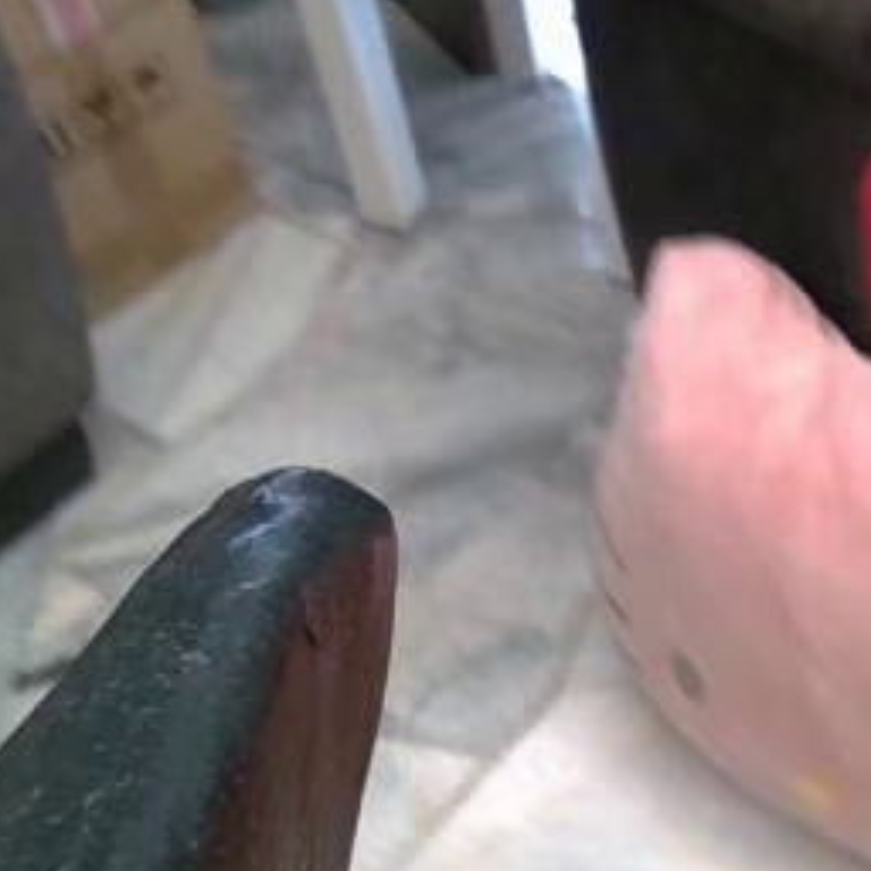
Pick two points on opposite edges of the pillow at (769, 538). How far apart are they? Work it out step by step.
Real span ≈ 34.1 cm
Edges: (705, 243), (834, 838)
Span in pixels = √((834 − 705)² + (838 − 243)²) = 609 px
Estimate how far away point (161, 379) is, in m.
1.218
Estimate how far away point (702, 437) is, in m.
0.726
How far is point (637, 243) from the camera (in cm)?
87.0
